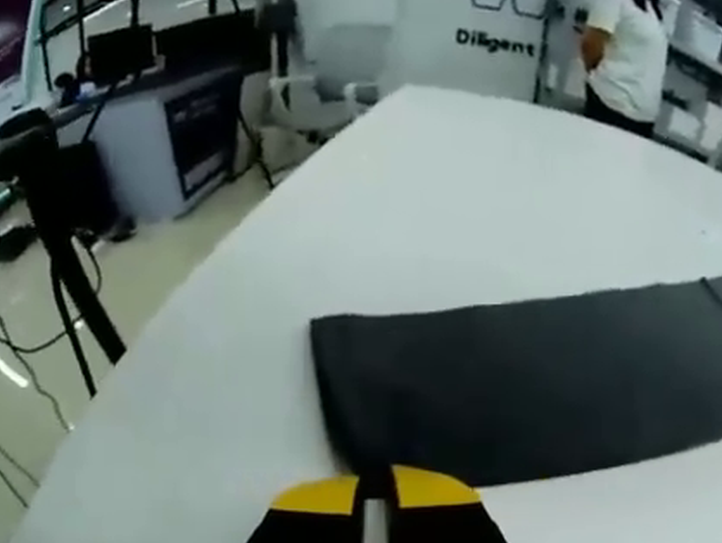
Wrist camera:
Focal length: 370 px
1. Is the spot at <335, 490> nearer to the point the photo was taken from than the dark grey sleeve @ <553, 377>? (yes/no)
Yes.
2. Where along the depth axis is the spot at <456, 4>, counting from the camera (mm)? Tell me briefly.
From where the picture was taken, the spot at <456, 4> is about 1876 mm away.
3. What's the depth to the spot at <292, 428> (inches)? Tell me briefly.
From where the picture was taken, the spot at <292, 428> is about 5.5 in away.
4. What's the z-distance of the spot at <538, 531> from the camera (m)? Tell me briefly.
The camera is separated from the spot at <538, 531> by 0.099 m.
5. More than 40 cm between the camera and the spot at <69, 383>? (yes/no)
Yes.
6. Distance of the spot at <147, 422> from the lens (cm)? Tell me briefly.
The camera sees the spot at <147, 422> at a depth of 13.6 cm.
